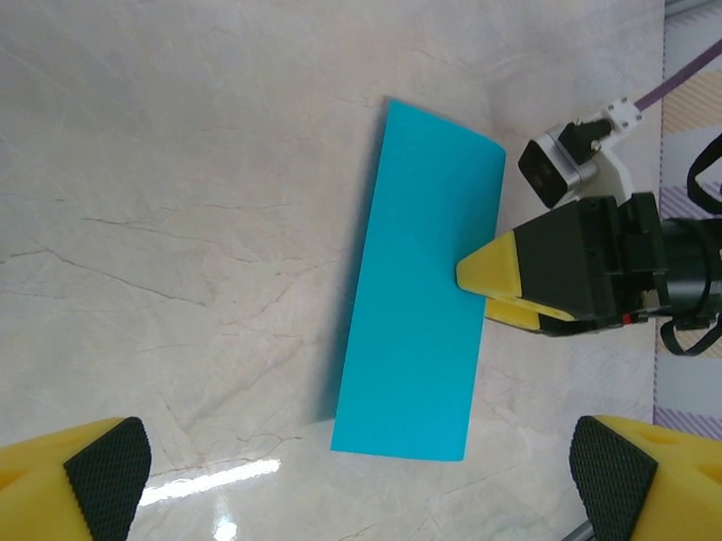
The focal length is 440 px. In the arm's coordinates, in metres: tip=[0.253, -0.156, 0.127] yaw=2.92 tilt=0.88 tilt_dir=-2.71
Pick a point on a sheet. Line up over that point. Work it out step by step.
Sheet: at (423, 282)
Going straight down, the gripper lands at: (159, 370)
Error right in the picture ≈ 0.140 m
Error up in the picture ≈ 0.035 m
Picture right, in the arm's axes = (cos(yaw), sin(yaw)) = (cos(2.92), sin(2.92)) = (-0.976, 0.220)
Picture up, in the arm's axes = (-sin(yaw), cos(yaw)) = (-0.220, -0.976)
Move = error right × picture right + error up × picture up = 0.140 × (-0.976, 0.220) + 0.035 × (-0.220, -0.976) = (-0.144, -0.003) m
Target = tip + move = (0.253, -0.156) + (-0.144, -0.003) = (0.109, -0.159) m
Distance to move = √((-0.144)² + (-0.003)²) = 0.144 m
Lined up to begin with (within 0.02 m)? 0.144 ≥ 0.02, so no
